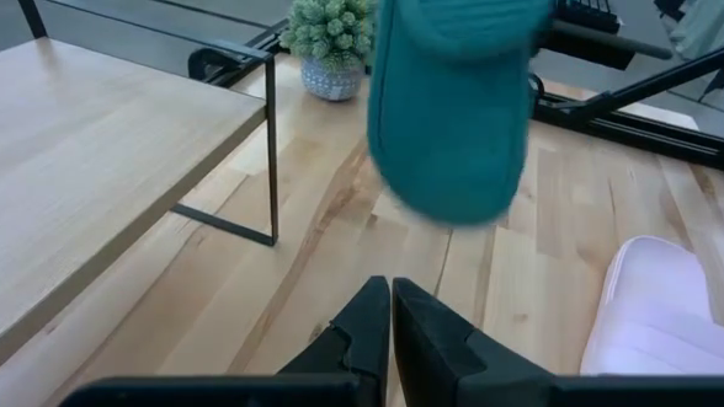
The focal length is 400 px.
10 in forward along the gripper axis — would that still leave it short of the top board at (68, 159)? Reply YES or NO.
NO.
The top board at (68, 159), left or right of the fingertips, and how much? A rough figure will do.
For the top board at (68, 159): 6 in left.
